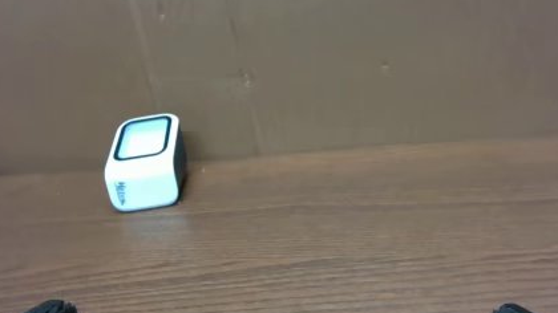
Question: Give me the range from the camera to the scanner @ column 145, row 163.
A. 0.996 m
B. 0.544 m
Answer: B. 0.544 m

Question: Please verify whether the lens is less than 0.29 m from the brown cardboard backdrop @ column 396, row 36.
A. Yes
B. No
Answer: B. No

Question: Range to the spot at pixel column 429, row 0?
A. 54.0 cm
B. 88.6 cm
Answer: A. 54.0 cm

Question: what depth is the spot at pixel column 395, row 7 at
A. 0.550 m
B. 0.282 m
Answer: A. 0.550 m

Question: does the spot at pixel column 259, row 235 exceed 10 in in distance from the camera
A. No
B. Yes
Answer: B. Yes

